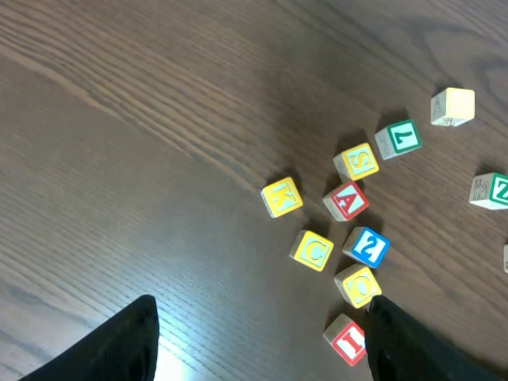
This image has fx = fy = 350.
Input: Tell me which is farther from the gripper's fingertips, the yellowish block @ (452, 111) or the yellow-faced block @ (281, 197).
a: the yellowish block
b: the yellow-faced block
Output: a
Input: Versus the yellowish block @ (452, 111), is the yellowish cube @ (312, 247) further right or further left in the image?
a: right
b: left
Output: b
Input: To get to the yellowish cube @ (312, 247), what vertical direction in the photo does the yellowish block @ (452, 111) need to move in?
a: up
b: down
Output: b
